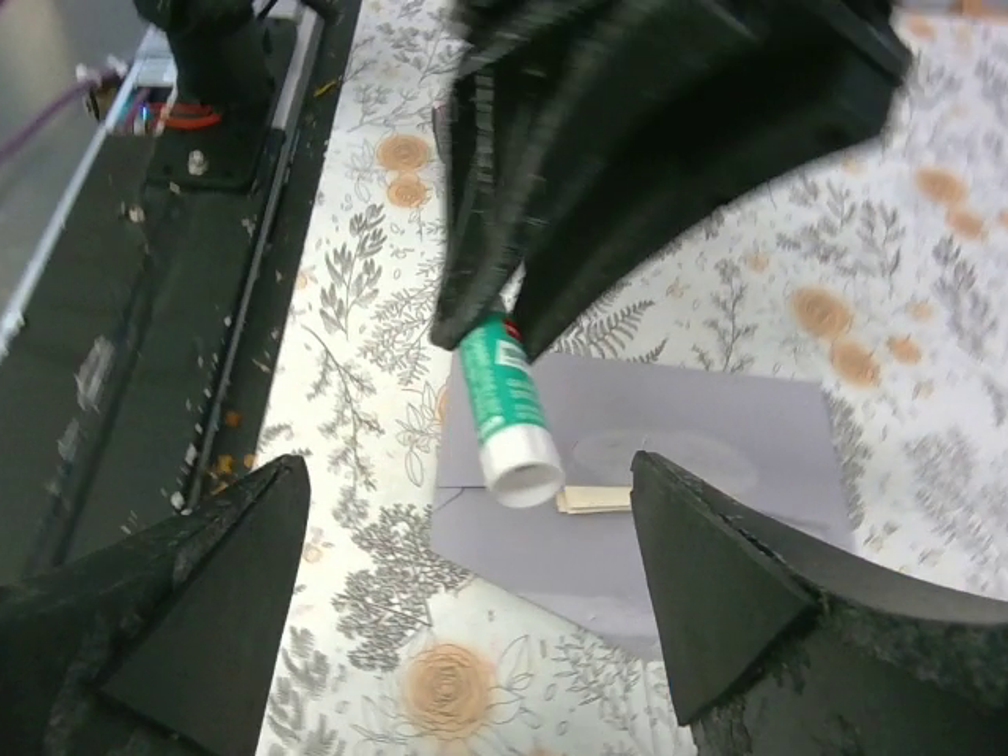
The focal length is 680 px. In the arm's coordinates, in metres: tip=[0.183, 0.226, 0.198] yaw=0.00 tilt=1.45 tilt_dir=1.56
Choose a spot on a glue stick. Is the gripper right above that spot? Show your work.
Glue stick: pixel (517, 452)
Where the gripper would land: (437, 655)
Offset right in the picture ≈ 0.013 m
Offset up in the picture ≈ 0.011 m
Picture right, in the arm's axes = (cos(yaw), sin(yaw)) = (cos(0.00), sin(0.00)) = (1.000, 0.000)
Picture up, in the arm's axes = (-sin(yaw), cos(yaw)) = (0.000, 1.000)
Move = offset right × picture right + offset up × picture up = 0.013 × (1.000, 0.000) + 0.011 × (0.000, 1.000) = (0.013, 0.011) m
Goal = tip + move = (0.183, 0.226) + (0.013, 0.011) = (0.196, 0.237) m
Distance to move = √(0.013² + 0.011²) = 0.017 m
Lined up (within 0.02 m)? 0.017 < 0.02, so yes
